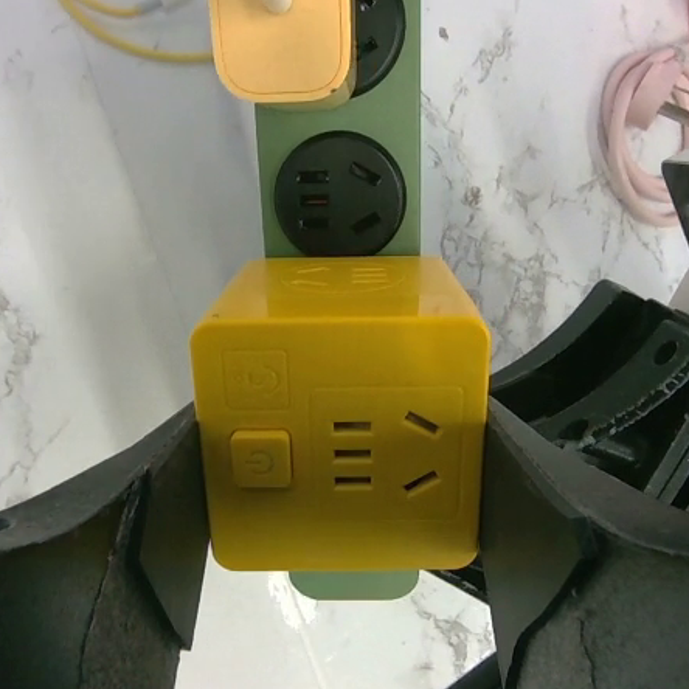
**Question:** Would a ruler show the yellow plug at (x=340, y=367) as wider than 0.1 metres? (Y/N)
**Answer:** N

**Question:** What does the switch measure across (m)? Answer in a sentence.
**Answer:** The switch is roughly 0.012 metres across.

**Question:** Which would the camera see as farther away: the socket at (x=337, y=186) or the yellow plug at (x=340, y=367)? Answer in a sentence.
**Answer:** Of the two, the socket at (x=337, y=186) and the yellow plug at (x=340, y=367), the farther is the socket.

